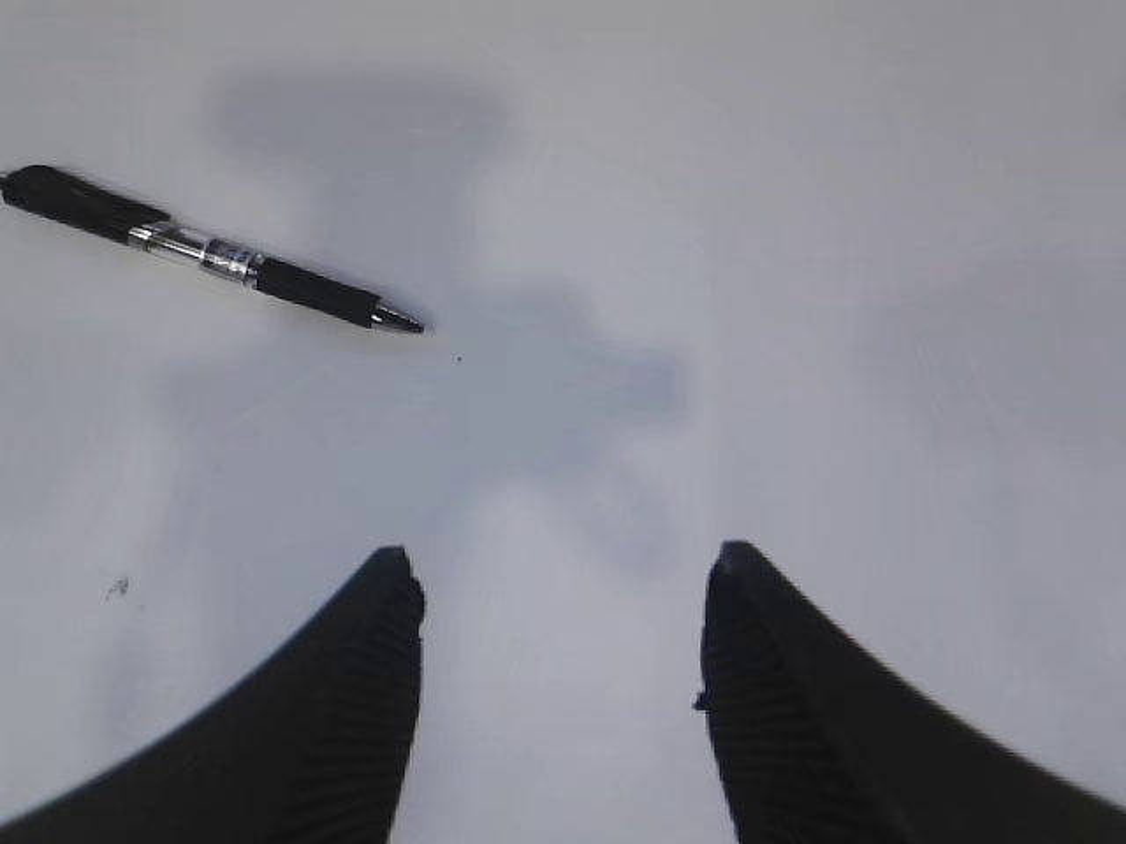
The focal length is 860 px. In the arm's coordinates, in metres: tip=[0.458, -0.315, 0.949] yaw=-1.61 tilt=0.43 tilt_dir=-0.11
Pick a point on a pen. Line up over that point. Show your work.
Pen: pixel (37, 189)
Going straight down, the gripper lands at: (530, 469)
Offset right in the picture ≈ -0.156 m
Offset up in the picture ≈ 0.090 m
Picture right, in the arm's axes = (cos(yaw), sin(yaw)) = (cos(-1.61), sin(-1.61)) = (-0.039, -0.999)
Picture up, in the arm's axes = (-sin(yaw), cos(yaw)) = (0.999, -0.039)
Move = offset right × picture right + offset up × picture up = -0.156 × (-0.039, -0.999) + 0.090 × (0.999, -0.039) = (0.096, 0.152) m
New position = tip + move = (0.458, -0.315) + (0.096, 0.152) = (0.554, -0.163) m
Length of the move = √(0.096² + 0.152²) = 0.180 m
Lined up to begin with (within 0.02 m)? 0.180 ≥ 0.02, so no
